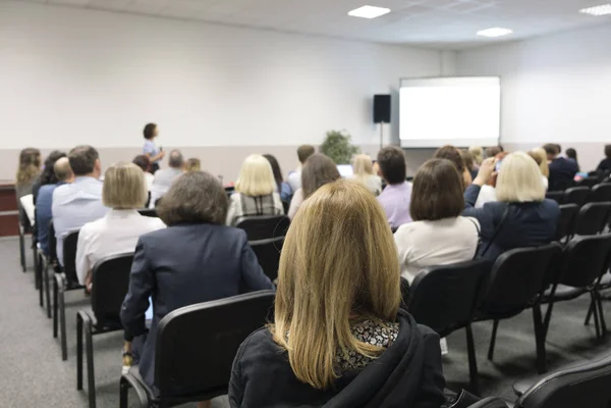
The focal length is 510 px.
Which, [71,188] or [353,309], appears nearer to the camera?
[353,309]

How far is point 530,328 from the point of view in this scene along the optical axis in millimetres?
3656

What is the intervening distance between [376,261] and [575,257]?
2.39m

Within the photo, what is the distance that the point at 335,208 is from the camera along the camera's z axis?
3.32 ft

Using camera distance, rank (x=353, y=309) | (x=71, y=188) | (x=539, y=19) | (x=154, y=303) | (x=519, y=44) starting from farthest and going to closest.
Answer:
1. (x=519, y=44)
2. (x=539, y=19)
3. (x=71, y=188)
4. (x=154, y=303)
5. (x=353, y=309)

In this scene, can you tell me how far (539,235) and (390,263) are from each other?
2435 millimetres

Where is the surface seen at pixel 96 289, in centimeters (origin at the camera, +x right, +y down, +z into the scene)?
(-103, 42, 249)

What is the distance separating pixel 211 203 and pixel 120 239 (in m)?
0.95

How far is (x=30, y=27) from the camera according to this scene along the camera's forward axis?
7.73 meters

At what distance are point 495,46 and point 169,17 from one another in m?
7.59

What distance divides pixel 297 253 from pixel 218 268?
105 cm

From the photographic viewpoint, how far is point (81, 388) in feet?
9.30

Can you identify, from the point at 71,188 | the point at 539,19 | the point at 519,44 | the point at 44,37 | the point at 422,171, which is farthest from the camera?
the point at 519,44

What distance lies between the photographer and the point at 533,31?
34.2ft

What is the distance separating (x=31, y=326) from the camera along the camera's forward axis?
385 cm

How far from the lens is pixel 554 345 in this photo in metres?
3.37

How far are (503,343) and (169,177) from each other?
4007 millimetres

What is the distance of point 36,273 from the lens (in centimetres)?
477

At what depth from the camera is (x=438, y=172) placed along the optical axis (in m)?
2.51

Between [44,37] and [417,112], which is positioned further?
[417,112]

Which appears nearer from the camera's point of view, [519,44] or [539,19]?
[539,19]

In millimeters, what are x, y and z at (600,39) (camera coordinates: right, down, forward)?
(5844, -3260, 10055)

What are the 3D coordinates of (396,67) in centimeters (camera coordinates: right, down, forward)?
(218, -325, 1212)
